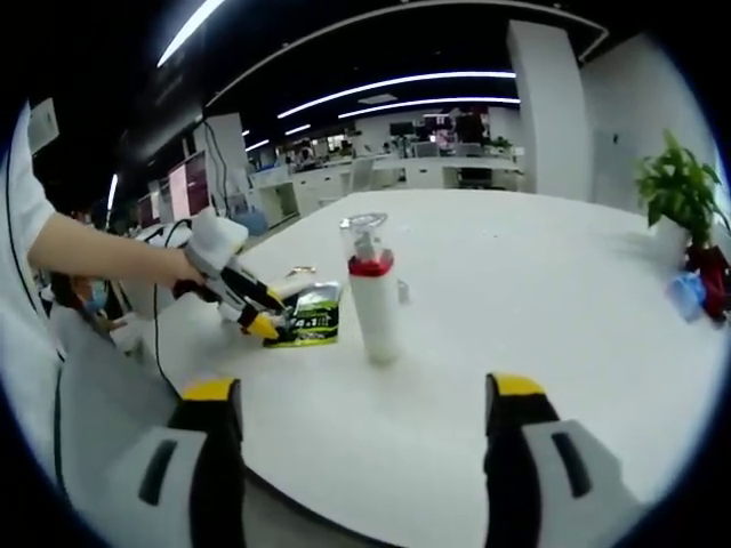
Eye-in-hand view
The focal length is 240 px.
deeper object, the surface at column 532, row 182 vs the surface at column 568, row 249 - The surface at column 532, row 182.
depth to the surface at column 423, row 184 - 2.24 metres.
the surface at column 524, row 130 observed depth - 1.92 metres.
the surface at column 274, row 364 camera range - 0.29 metres.
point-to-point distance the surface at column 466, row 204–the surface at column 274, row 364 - 0.78 metres.
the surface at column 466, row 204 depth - 0.78 metres.
